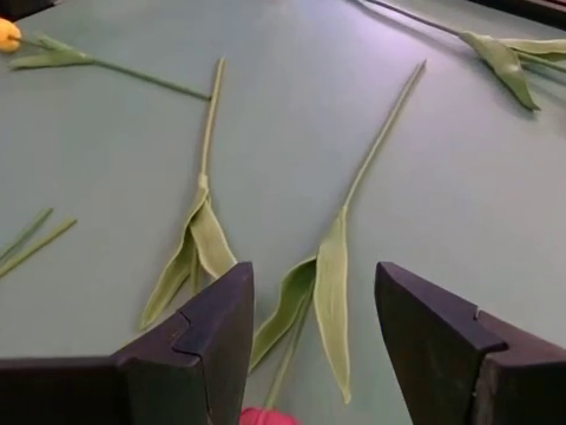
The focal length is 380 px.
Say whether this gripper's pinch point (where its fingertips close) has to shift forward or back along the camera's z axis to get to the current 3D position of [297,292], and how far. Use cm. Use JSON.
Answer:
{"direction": "forward", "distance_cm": 8.4}

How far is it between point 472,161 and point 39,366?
0.26 metres

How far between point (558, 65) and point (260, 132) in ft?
0.76

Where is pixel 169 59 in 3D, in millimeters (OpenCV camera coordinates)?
(-114, -153, 383)

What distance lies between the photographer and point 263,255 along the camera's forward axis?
0.22 meters

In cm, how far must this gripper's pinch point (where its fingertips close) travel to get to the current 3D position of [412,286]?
2.8

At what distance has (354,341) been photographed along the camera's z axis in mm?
182

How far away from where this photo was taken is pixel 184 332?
0.213 feet

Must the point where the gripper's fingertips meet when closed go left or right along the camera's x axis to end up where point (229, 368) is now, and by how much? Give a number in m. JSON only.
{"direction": "left", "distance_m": 0.022}

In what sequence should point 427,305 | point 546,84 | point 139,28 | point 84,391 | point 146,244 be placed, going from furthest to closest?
1. point 139,28
2. point 546,84
3. point 146,244
4. point 427,305
5. point 84,391

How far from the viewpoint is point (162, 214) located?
10.02 inches

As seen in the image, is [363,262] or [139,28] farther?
[139,28]

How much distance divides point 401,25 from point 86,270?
0.34m

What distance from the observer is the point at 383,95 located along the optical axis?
29.8 centimetres

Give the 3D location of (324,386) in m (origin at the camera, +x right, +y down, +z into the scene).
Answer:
(0.019, 0.078, 0.172)

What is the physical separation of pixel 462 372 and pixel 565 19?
0.37 m

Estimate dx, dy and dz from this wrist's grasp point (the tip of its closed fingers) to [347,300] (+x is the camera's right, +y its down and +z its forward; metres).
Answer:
(0.021, 0.027, 0.087)

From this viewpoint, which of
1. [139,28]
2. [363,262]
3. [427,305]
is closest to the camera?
[427,305]

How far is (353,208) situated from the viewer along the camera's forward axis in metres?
0.23

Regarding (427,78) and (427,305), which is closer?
(427,305)

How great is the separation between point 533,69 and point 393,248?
20.1 centimetres

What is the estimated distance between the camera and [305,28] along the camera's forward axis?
382 millimetres

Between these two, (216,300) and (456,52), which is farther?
(456,52)

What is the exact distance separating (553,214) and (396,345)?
0.17m

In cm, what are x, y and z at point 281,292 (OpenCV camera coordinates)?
(-0.1, 4.0, 19.2)

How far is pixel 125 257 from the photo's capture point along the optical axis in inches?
9.31

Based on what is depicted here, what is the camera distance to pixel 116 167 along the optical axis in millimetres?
292
